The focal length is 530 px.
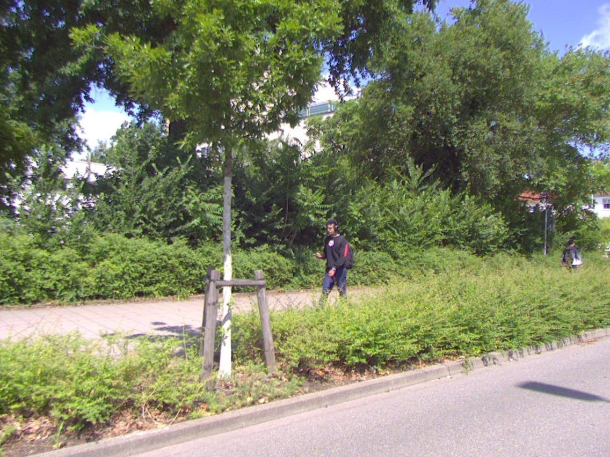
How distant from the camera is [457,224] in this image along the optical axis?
20338 millimetres

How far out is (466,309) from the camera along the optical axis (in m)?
7.51

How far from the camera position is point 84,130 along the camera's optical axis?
30646mm

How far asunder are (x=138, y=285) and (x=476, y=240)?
13558 mm

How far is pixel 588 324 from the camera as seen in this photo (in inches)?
357

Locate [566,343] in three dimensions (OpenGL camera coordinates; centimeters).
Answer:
(414, -176, -868)

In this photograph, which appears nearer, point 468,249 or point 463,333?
point 463,333

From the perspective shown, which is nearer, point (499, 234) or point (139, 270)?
point (139, 270)

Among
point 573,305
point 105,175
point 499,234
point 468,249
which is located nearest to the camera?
point 573,305

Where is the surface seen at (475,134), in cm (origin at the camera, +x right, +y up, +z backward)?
(698, 372, -2256)

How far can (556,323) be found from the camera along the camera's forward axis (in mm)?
8512

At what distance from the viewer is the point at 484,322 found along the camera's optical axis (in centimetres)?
740

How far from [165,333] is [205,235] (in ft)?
15.6

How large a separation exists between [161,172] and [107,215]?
1.59 m

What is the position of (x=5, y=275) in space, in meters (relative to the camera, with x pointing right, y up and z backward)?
(-5.18, -0.78, -8.91)

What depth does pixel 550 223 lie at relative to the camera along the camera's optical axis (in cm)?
2459

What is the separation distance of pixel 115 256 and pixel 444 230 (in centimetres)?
1317

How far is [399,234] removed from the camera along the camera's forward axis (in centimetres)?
1732

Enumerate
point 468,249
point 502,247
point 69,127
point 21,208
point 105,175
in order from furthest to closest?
point 69,127, point 502,247, point 468,249, point 105,175, point 21,208

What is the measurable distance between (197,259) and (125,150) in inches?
115

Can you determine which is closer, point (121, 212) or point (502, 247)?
point (121, 212)

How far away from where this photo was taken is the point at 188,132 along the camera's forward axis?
552cm

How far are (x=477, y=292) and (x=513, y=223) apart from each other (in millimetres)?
18563
